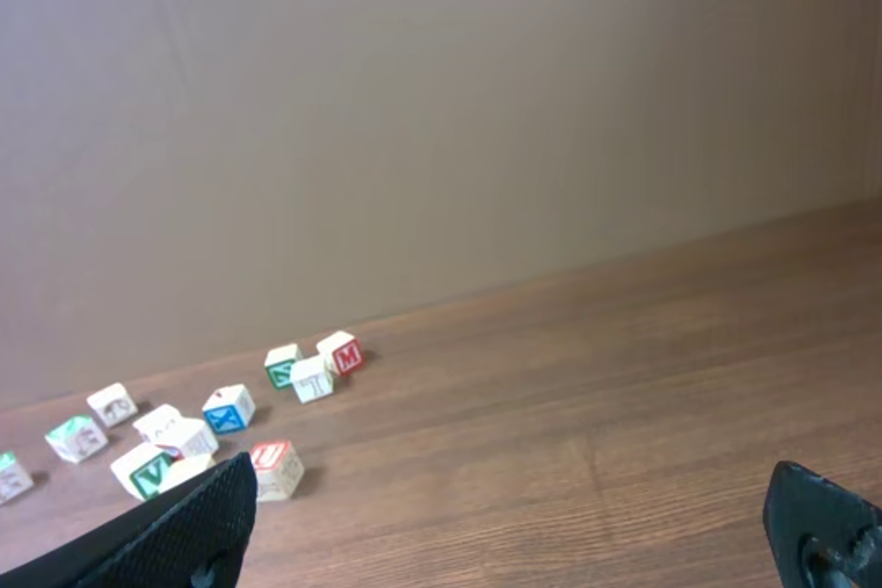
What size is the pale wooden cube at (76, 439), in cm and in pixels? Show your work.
Physical size ≈ 3.9 cm
Endpoints: (65, 421), (87, 456)
Size in the image = √((87 − 65)² + (456 − 421)²) = 41 px
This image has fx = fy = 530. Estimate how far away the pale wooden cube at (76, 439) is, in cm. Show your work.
Distance from the camera = focal length × physical size / size in the image = 530 × 3.9 / 41 = 50.4 cm
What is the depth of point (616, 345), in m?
0.477
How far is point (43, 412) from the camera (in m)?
0.608
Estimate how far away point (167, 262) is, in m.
0.586
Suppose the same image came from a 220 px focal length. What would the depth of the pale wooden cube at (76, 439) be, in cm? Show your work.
Distance from the camera = focal length × physical size / size in the image = 220 × 3.9 / 41 = 20.9 cm
